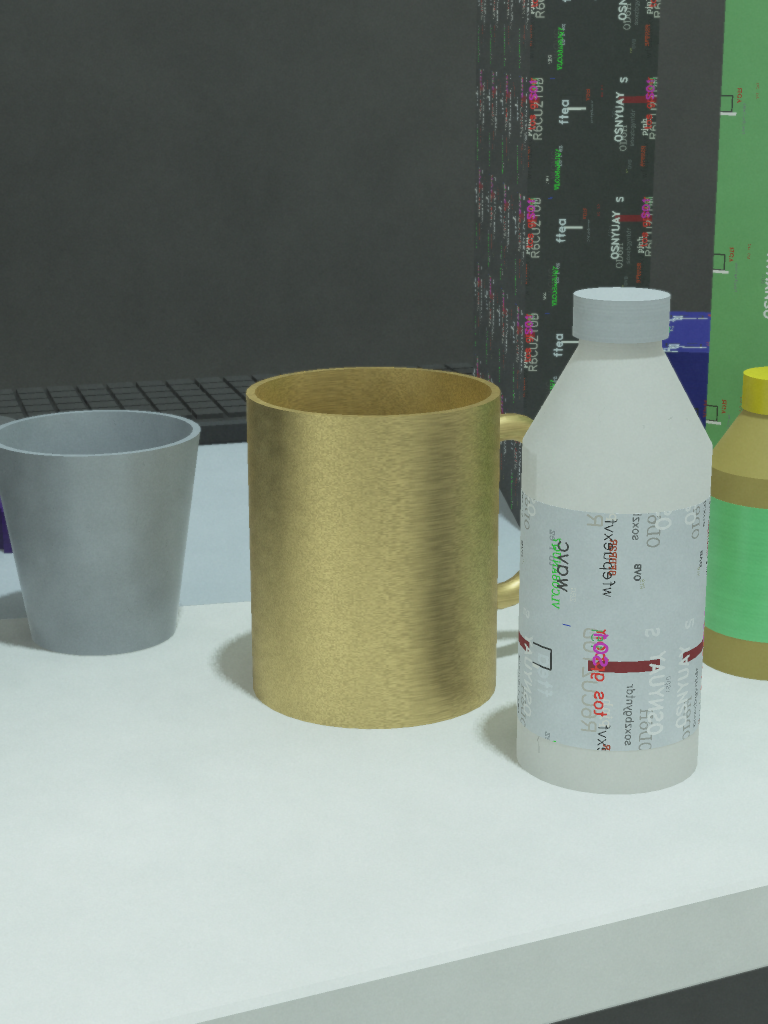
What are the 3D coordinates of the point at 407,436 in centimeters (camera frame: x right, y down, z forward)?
(0.8, -2.5, 58.9)

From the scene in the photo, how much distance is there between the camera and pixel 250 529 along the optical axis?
0.634 m

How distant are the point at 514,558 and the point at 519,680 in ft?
0.772

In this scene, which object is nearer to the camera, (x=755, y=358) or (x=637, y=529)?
(x=637, y=529)

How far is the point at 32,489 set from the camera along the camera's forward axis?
2.179 feet

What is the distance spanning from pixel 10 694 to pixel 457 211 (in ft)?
3.074

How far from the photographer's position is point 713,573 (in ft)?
2.181

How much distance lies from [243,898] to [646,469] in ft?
0.573

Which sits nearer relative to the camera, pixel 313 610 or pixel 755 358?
pixel 313 610

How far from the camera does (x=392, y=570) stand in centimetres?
60.0

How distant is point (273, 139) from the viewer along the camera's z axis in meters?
1.420

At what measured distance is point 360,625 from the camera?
60.5 cm

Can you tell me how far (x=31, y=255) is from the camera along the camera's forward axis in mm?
1360

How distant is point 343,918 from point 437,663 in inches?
5.76

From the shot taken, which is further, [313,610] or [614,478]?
[313,610]

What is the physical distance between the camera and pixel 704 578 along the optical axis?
1.845ft

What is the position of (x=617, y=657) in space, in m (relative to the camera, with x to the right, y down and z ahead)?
(0.073, 0.045, 0.550)
